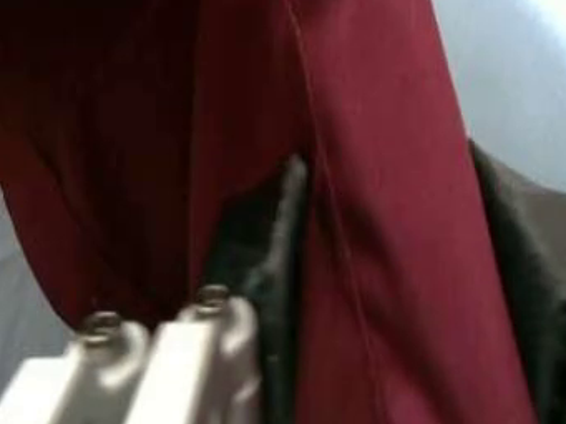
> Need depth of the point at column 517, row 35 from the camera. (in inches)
~23.5 inches
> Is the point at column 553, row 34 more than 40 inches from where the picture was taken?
Nope
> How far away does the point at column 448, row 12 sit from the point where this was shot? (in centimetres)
~66.9 centimetres
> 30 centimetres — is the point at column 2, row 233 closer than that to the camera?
Nope
